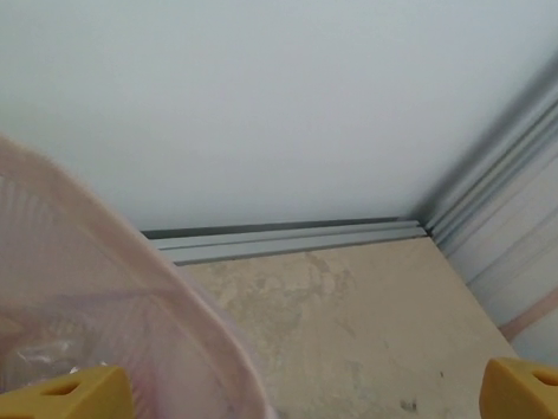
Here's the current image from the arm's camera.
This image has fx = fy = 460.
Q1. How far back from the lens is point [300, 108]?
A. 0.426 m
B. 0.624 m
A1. B.

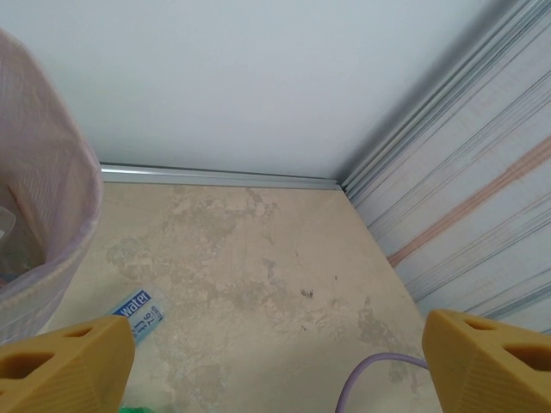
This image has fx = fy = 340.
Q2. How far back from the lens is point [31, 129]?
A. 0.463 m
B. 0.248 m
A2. B.

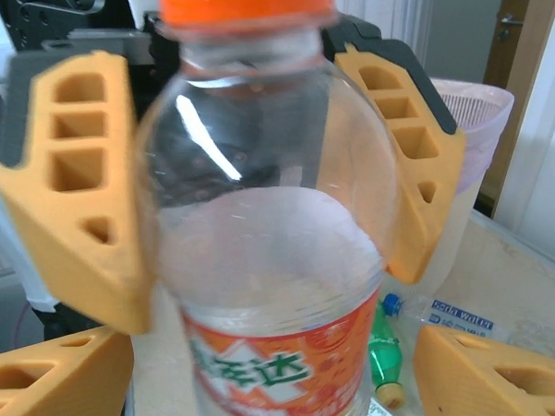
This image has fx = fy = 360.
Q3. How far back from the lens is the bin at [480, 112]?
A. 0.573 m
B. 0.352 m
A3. A.

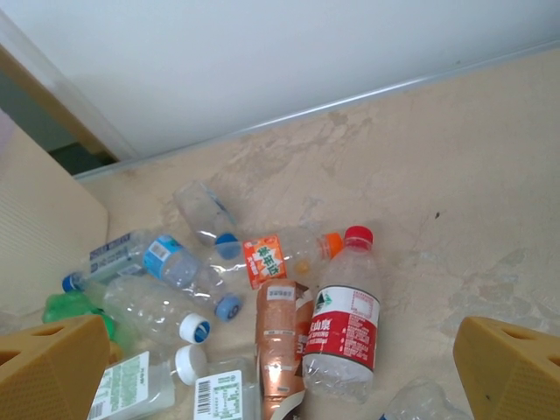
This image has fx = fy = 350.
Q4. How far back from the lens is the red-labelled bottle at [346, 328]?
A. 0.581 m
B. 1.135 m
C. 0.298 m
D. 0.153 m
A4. C.

